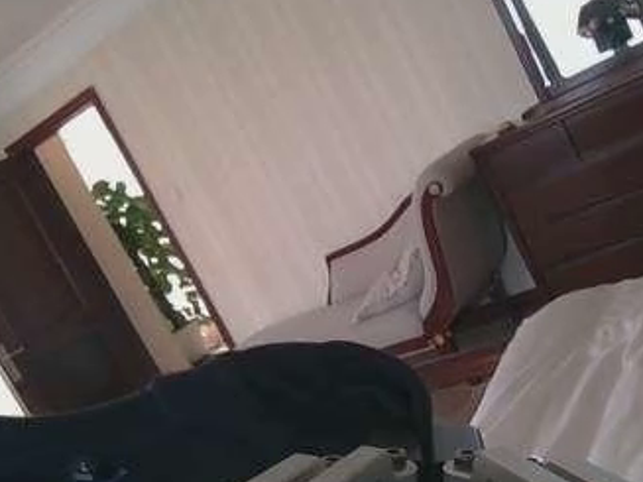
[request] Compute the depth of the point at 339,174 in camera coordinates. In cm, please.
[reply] 386.1 cm
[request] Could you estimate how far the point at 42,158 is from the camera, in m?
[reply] 4.990 m
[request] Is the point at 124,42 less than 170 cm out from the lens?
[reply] no
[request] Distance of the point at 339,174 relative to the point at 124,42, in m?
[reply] 1.396 m
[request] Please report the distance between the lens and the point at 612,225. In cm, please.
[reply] 284.8 cm
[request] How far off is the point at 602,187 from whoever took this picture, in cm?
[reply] 282.0 cm
